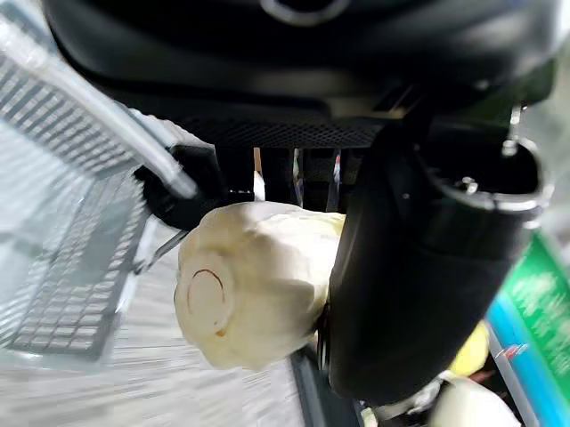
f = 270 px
Estimate how far from the lens the point at (414, 307) is.
=> about 0.060 meters
Please tell me the depth of the point at (442, 325) as seen from the camera.
=> about 0.059 meters
Which is further off, the point at (458, 303) or the point at (294, 314)?
=> the point at (294, 314)
what is distance of the point at (242, 357) to the camera
=> about 0.092 meters
